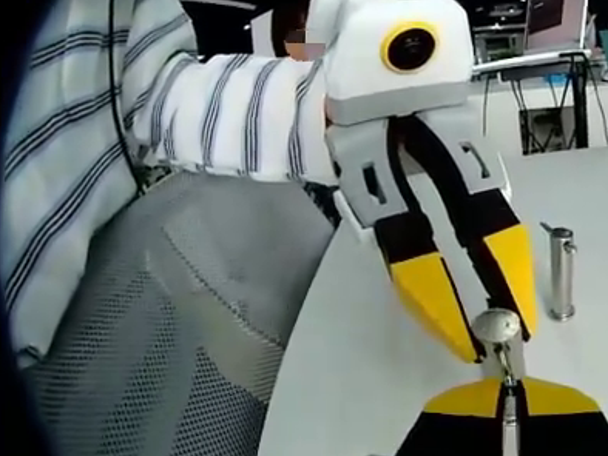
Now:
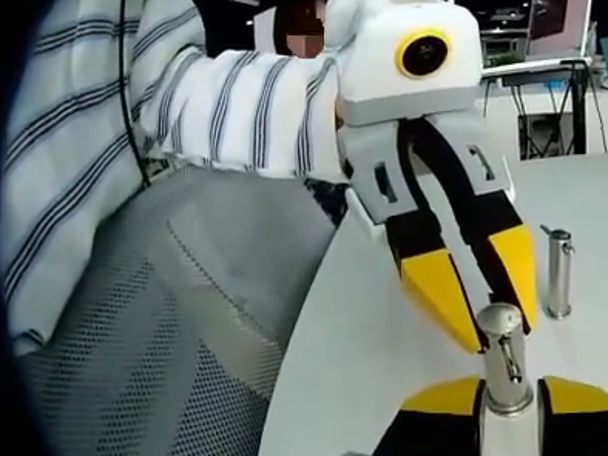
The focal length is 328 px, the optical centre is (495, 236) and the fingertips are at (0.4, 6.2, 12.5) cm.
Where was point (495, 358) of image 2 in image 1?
[492, 367]
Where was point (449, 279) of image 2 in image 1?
[442, 284]
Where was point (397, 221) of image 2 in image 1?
[386, 223]
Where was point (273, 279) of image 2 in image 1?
[273, 281]
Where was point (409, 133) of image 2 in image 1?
[400, 131]
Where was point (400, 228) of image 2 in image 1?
[389, 231]
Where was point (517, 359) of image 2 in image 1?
[514, 369]
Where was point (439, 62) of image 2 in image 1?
[426, 56]
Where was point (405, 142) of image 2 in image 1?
[395, 141]
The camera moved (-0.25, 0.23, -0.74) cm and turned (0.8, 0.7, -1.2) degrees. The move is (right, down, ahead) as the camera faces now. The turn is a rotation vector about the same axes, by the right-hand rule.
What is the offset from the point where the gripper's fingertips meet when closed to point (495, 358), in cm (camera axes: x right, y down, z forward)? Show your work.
In image 1: (492, 367)
Lens distortion: too large to triangulate
Depth ≈ 13.2 cm
Right of the camera ≈ 0.0 cm
Down from the camera ≈ 5.2 cm
Offset = (right, down, depth) − fingertips = (0.0, 5.2, 13.2) − (0.4, 6.2, 12.5) = (-0.4, -1.0, 0.7) cm
Between the fingers? maybe
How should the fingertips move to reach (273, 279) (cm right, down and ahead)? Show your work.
In image 1: (273, 281)
Lens distortion: too large to triangulate
Depth ≈ 26.8 cm
Right of the camera ≈ -21.9 cm
Down from the camera ≈ 4.3 cm
Offset = (right, down, depth) − fingertips = (-21.9, 4.3, 26.8) − (0.4, 6.2, 12.5) = (-22.3, -1.9, 14.3) cm
Between the fingers? no
